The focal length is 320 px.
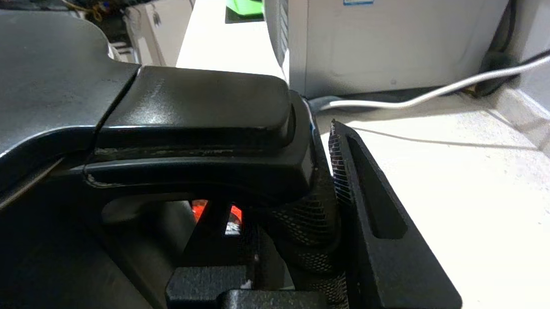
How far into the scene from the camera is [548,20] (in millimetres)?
466

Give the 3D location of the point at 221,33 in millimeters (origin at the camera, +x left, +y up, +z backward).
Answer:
(142, 322, -846)

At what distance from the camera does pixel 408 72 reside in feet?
1.788

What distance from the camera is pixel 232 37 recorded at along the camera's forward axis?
2.683ft

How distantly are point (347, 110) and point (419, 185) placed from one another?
0.175 m

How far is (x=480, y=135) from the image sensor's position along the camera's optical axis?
517mm

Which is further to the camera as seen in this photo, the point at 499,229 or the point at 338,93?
the point at 338,93

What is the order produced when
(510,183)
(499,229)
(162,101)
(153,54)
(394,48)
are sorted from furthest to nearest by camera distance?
(153,54) → (394,48) → (510,183) → (499,229) → (162,101)

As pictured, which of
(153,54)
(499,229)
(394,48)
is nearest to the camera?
(499,229)

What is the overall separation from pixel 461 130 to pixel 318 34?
283 mm

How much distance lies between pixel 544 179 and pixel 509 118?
133 millimetres

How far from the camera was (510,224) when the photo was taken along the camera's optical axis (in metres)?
0.395

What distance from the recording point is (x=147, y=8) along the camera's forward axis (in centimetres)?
133.8

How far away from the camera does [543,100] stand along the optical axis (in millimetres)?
490

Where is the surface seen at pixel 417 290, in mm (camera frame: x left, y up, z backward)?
(-28, -27, -65)

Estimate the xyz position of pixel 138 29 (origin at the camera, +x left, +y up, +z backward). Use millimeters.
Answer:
(571, 525, -1327)

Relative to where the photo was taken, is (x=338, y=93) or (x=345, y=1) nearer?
(x=345, y=1)

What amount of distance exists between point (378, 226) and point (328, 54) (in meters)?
0.459

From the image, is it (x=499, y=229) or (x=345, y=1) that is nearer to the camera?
(x=499, y=229)

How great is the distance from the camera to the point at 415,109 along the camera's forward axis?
0.568 m

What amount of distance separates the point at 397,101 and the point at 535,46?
0.214 metres

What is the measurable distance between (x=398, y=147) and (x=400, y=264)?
0.461 m

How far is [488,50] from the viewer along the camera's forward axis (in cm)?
55.2
